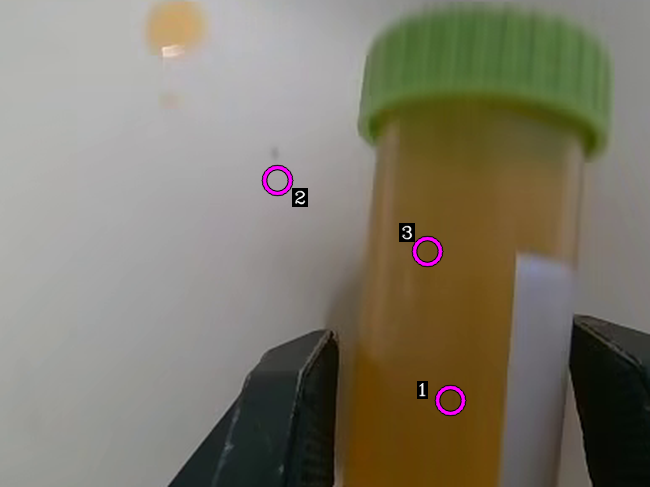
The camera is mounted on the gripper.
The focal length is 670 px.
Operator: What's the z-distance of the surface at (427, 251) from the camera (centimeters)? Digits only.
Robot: 8.2
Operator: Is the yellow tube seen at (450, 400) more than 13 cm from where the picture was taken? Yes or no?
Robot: no
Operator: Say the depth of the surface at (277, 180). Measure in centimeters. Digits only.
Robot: 11.1
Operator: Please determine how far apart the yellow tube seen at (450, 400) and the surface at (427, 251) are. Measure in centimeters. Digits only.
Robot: 1.9
